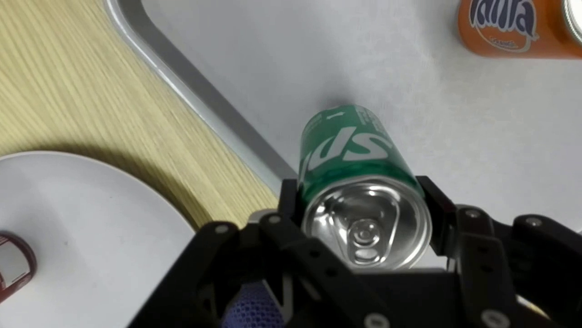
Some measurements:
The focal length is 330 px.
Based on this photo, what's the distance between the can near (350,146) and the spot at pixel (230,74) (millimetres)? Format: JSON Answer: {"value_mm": 132}
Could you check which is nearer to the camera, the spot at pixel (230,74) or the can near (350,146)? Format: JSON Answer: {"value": "can near (350,146)"}
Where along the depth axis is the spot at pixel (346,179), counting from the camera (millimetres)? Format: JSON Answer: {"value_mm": 136}
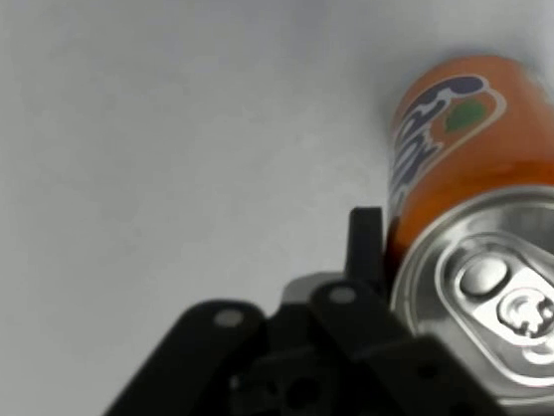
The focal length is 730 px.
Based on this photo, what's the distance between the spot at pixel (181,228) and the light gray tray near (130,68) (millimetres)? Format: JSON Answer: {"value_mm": 57}
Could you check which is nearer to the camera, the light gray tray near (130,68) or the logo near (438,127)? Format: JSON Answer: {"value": "logo"}
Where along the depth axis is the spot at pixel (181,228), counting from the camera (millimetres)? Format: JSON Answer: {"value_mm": 257}
